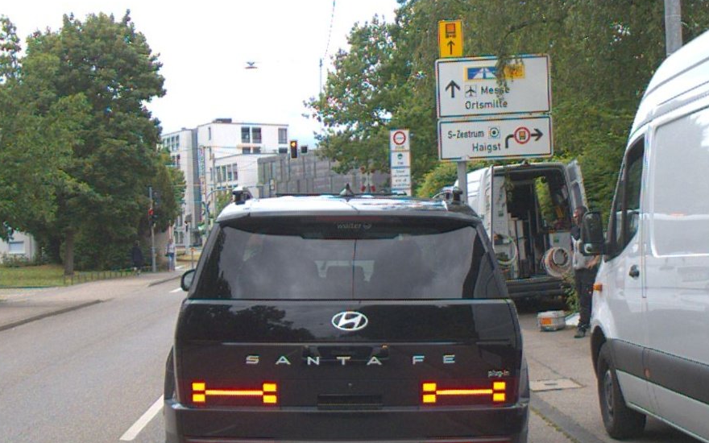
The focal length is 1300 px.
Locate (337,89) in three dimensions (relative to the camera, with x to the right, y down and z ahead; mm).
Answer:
(-809, -6236, 64176)

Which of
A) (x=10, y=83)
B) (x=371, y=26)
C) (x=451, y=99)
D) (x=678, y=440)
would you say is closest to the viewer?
(x=678, y=440)

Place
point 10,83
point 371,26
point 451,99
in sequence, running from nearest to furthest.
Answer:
1. point 451,99
2. point 10,83
3. point 371,26

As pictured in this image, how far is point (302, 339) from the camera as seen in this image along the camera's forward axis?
233 inches

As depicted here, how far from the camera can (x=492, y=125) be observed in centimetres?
2294

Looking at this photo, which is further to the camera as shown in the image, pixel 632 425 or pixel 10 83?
pixel 10 83

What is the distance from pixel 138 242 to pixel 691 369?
66.1m

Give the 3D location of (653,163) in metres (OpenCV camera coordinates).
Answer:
(1.92, -0.35, 8.35)

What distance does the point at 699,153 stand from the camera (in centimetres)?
736

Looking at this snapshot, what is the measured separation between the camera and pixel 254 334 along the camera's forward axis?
6.02 metres

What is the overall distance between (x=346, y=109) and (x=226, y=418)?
5809 cm

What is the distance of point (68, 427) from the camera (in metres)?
10.6

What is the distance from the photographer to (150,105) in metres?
59.3

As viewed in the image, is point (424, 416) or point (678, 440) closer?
point (424, 416)

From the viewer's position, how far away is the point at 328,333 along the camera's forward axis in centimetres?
562

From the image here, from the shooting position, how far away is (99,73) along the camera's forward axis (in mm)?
58555

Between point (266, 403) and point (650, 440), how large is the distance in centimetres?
427

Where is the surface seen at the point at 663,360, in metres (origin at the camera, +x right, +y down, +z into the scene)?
(1.95, 0.84, 8.20)

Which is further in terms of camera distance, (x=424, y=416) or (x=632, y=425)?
(x=632, y=425)

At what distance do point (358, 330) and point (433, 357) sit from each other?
0.37 metres

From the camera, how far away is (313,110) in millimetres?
62764

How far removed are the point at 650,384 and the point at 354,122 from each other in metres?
54.6

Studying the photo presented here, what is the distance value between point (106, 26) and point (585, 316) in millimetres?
45349
